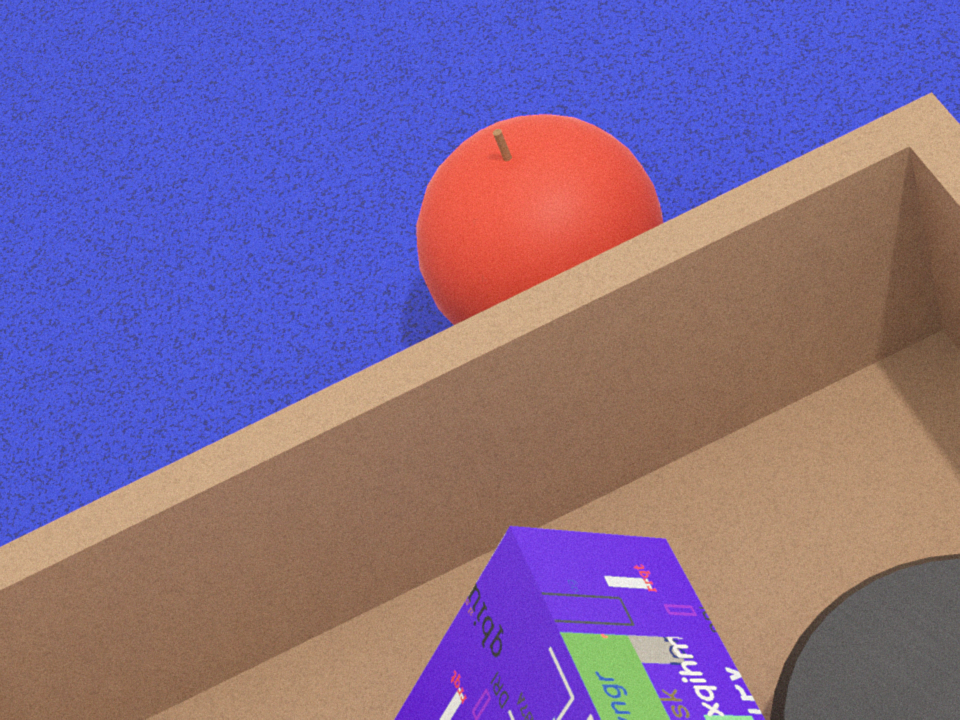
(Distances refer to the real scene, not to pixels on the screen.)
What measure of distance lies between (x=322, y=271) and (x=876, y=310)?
19.1 cm

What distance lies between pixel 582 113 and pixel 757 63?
0.059 metres

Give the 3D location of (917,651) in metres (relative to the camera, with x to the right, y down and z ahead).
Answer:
(0.097, 0.065, 0.417)

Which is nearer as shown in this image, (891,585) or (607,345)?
(891,585)

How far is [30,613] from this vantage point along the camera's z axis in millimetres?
470

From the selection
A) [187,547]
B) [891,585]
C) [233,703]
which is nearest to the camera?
[891,585]

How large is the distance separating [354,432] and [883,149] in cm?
14.9

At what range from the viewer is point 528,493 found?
50.3 cm

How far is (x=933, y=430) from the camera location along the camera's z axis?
496mm

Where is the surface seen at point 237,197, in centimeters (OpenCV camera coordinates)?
(-8.3, -5.6, 64.5)

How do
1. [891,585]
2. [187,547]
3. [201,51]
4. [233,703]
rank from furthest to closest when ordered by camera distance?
1. [201,51]
2. [233,703]
3. [187,547]
4. [891,585]

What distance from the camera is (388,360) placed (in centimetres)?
47.0

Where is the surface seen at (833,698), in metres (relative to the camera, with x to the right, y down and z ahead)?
(0.078, 0.075, 0.416)

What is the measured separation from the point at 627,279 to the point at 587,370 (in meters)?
0.029

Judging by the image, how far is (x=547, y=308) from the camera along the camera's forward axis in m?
0.465

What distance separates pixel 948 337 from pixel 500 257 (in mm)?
125

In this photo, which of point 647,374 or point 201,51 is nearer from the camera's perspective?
point 647,374

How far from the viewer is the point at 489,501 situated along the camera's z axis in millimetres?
500

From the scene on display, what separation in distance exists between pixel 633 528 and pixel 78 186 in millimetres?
274

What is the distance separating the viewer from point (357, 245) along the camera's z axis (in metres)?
0.612

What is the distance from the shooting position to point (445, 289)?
20.65 inches

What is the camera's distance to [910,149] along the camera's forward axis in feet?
1.521
